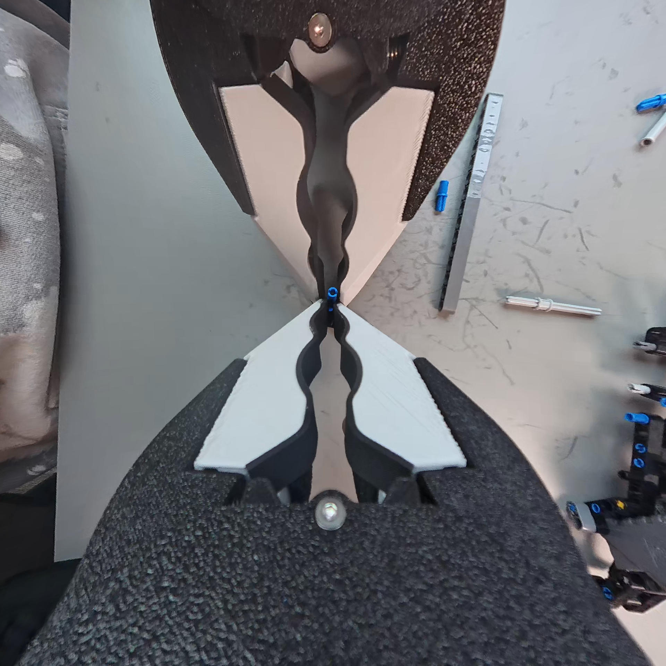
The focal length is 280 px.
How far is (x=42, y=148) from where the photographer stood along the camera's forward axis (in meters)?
0.146

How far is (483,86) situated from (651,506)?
220 millimetres

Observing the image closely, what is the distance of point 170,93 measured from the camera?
0.515 feet

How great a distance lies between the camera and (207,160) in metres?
0.160

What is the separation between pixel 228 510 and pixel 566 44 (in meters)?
0.258

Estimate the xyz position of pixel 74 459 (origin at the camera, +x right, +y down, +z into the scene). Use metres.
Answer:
(-0.166, 0.081, 0.179)

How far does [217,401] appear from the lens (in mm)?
79

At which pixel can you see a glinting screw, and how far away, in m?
(330, 515), 0.053 m

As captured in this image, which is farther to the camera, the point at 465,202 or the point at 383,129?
the point at 465,202

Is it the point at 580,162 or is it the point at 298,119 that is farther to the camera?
the point at 580,162

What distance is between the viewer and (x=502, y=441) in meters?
0.069

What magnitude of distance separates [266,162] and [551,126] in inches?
6.48

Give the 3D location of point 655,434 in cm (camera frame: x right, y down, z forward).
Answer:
(17.6, 5.5, 15.2)

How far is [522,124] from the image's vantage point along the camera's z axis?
0.156 meters

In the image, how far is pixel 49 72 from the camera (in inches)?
6.46

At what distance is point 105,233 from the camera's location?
16.5 cm

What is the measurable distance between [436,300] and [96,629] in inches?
6.68

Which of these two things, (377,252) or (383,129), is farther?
(377,252)
